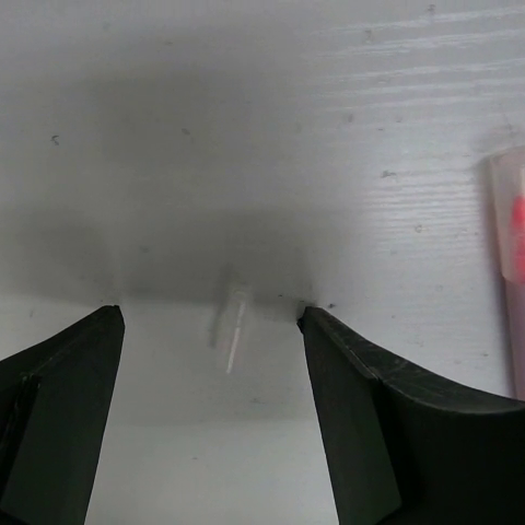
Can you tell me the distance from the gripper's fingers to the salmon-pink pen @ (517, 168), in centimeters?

approximately 10.0 cm

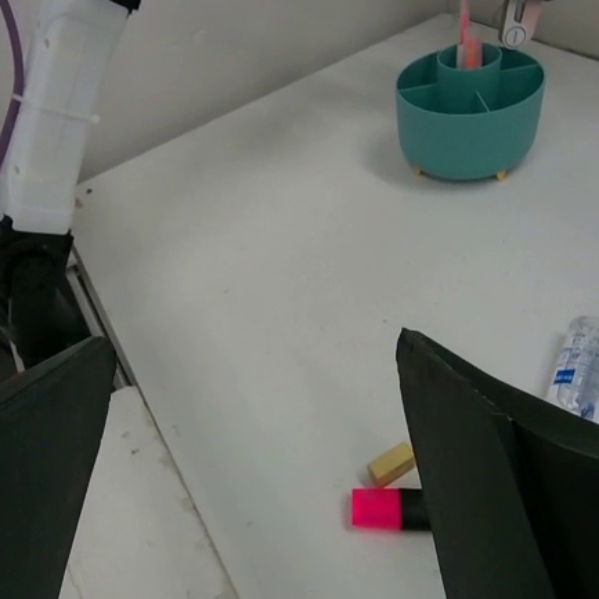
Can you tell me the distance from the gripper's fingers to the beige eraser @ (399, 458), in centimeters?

approximately 27.0 cm

